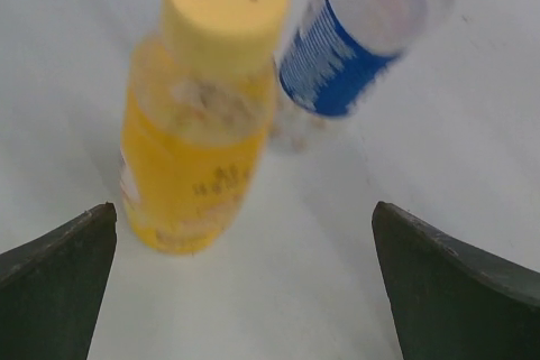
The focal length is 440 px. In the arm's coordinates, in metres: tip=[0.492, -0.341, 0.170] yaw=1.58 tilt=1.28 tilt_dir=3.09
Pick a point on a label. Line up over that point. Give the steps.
Label: pixel (327, 68)
Where the gripper would land: (201, 274)
Error right in the picture ≈ 0.052 m
Error up in the picture ≈ 0.094 m
Picture right, in the arm's axes = (cos(yaw), sin(yaw)) = (cos(1.58), sin(1.58)) = (-0.009, 1.000)
Picture up, in the arm's axes = (-sin(yaw), cos(yaw)) = (-1.000, -0.009)
Move = error right * picture right + error up * picture up = 0.052 * (-0.009, 1.000) + 0.094 * (-1.000, -0.009) = (-0.094, 0.051) m
Target = tip + move = (0.492, -0.341) + (-0.094, 0.051) = (0.398, -0.290) m
Distance to move = sqrt((-0.094)^2 + 0.051^2) = 0.107 m
Already lined up (within 0.02 m)? 0.107 >= 0.02, so no
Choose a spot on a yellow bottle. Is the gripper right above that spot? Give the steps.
Yellow bottle: pixel (202, 80)
Where the gripper would land: (201, 274)
Error right in the picture ≈ -0.020 m
Error up in the picture ≈ 0.025 m
Picture right, in the arm's axes = (cos(yaw), sin(yaw)) = (cos(1.58), sin(1.58)) = (-0.009, 1.000)
Picture up, in the arm's axes = (-sin(yaw), cos(yaw)) = (-1.000, -0.009)
Move = error right * picture right + error up * picture up = -0.020 * (-0.009, 1.000) + 0.025 * (-1.000, -0.009) = (-0.025, -0.020) m
Target = tip + move = (0.492, -0.341) + (-0.025, -0.020) = (0.467, -0.361) m
Distance to move = sqrt((-0.025)^2 + (-0.020)^2) = 0.032 m
Lined up (within 0.02 m)? 0.032 >= 0.02, so no
